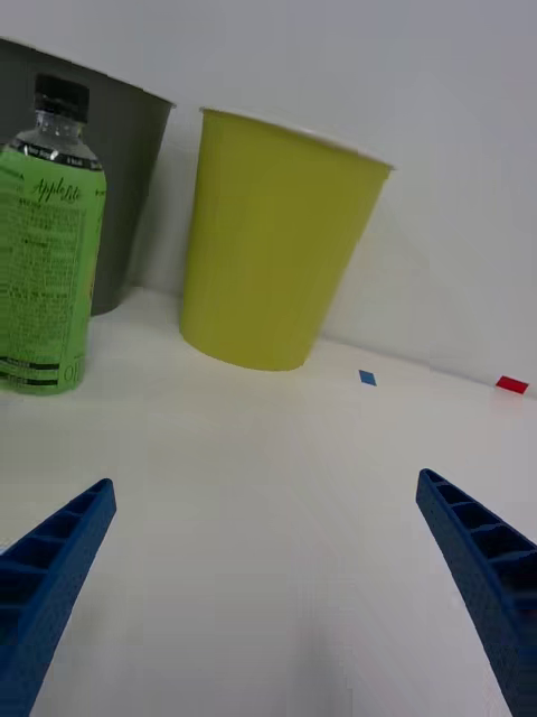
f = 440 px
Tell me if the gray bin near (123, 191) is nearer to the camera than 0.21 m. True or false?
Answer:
False.
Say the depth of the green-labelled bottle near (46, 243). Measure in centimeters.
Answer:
Depth: 27.2 cm.
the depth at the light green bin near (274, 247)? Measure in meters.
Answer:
Its depth is about 0.407 m.
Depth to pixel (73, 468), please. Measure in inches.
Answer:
Estimated at 10.4 in.
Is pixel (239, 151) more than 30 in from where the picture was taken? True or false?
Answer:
False.
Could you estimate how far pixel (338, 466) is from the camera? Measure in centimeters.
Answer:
34.7 cm from the camera.
